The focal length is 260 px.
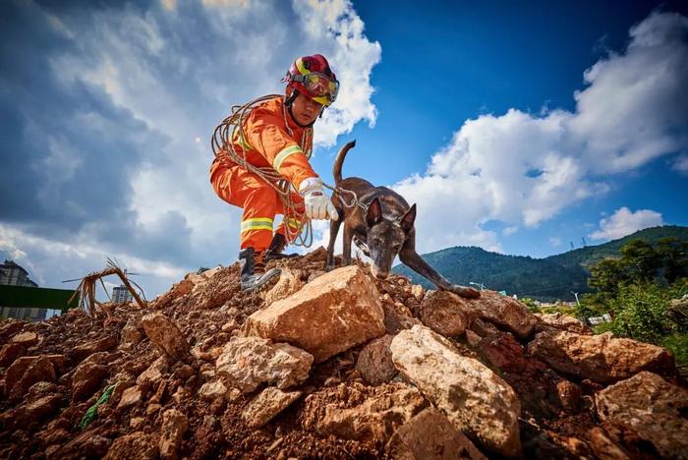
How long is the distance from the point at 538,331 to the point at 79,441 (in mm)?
4011

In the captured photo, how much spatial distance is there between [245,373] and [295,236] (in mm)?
3284

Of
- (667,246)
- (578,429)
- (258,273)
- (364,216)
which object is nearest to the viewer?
(578,429)

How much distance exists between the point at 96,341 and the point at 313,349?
2.83 meters

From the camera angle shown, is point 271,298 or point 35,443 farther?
point 271,298

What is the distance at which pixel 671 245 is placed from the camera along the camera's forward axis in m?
33.5

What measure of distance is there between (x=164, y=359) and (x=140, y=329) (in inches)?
46.9

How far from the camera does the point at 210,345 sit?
2.47 meters

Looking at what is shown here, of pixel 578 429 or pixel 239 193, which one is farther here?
pixel 239 193

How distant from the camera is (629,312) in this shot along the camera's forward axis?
10.3 m

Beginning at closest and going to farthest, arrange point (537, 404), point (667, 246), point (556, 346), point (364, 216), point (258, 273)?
point (537, 404), point (556, 346), point (258, 273), point (364, 216), point (667, 246)

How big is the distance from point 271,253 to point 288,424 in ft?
12.1

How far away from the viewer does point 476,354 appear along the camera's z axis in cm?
252

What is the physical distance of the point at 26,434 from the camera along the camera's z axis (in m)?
1.89

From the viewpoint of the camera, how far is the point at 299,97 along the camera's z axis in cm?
412

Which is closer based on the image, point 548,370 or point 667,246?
point 548,370

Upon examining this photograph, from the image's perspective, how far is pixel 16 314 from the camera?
21.6 ft

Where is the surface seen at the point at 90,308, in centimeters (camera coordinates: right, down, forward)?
(-360, 111, 372)

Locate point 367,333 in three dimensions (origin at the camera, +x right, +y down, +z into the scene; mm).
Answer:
(192, 863, 2178)

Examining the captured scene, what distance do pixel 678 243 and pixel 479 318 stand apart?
50730mm

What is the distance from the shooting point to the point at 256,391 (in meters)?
1.84

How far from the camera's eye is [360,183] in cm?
534

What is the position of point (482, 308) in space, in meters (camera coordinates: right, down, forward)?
(1.59, 0.90, 3.02)
